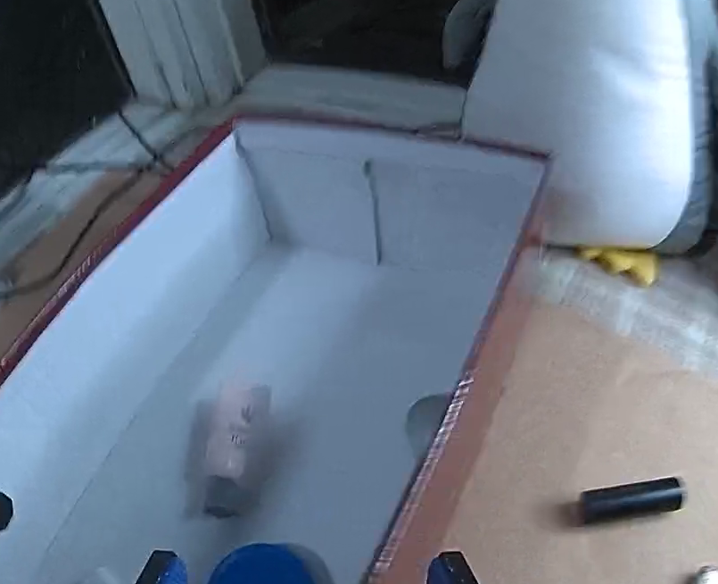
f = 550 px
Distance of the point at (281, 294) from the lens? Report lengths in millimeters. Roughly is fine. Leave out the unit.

352

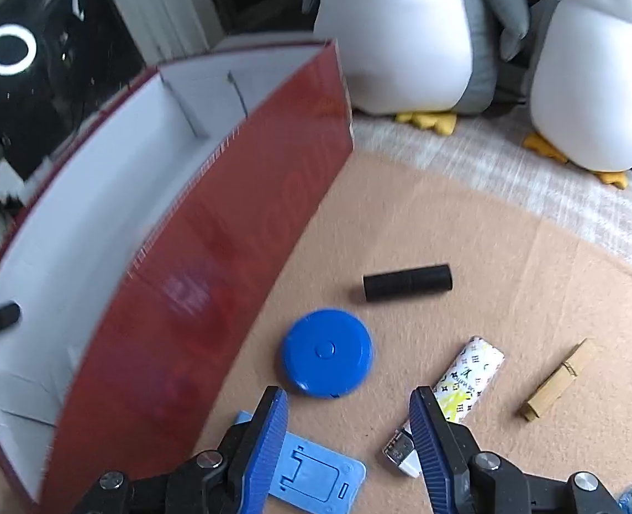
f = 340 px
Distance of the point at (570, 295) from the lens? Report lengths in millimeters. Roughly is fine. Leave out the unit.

175

